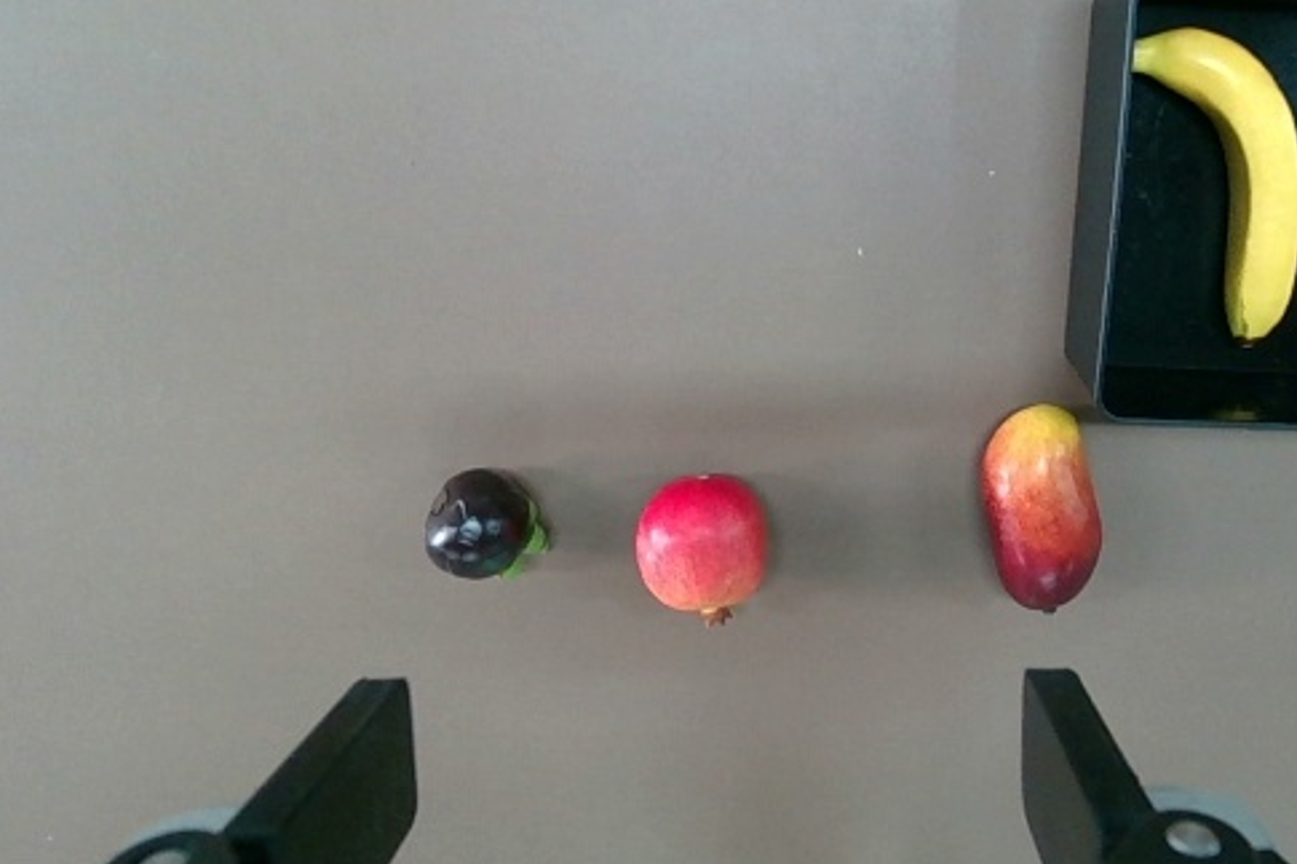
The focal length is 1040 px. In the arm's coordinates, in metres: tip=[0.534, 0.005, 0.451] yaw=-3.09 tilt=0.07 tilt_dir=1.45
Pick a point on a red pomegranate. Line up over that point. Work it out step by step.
Red pomegranate: at (707, 547)
Spot straight below the gripper: (781, 289)
Offset right in the picture ≈ -0.042 m
Offset up in the picture ≈ -0.133 m
Picture right, in the arm's axes = (cos(yaw), sin(yaw)) = (cos(-3.09), sin(-3.09)) = (-0.999, -0.052)
Picture up, in the arm's axes = (-sin(yaw), cos(yaw)) = (0.052, -0.999)
Move = offset right · picture right + offset up · picture up = -0.042 · (-0.999, -0.052) + (-0.133) · (0.052, -0.999) = (0.035, 0.135) m
Goal = tip + move = (0.534, 0.005) + (0.035, 0.135) = (0.569, 0.140) m
Length of the move = √(0.035² + 0.135²) = 0.139 m
Lined up to begin with (within 0.02 m)? 0.139 ≥ 0.02, so no
